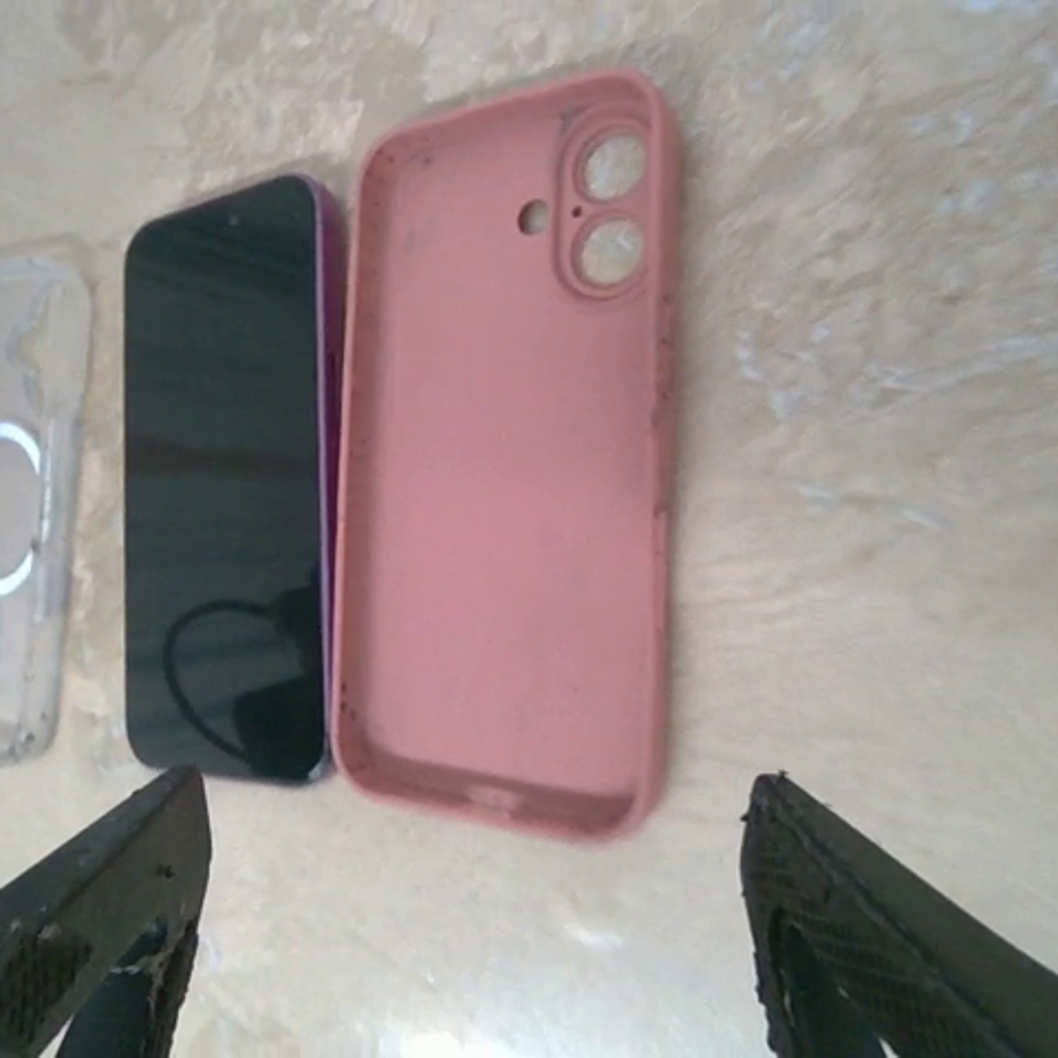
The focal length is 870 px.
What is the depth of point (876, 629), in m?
0.149
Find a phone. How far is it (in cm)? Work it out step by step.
Position in the image: (228, 472)
Edge pixels: (233, 192), (233, 776)
Apparent size = 776 - 192 = 584 px
Real size ~ 14.7 cm
Distance = focal length * real size / apparent size = 870 * 14.7 / 584 = 21.9 cm
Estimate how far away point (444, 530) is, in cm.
19.3
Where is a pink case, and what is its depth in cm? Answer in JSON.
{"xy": [510, 463], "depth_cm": 18.6}
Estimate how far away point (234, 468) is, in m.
0.217
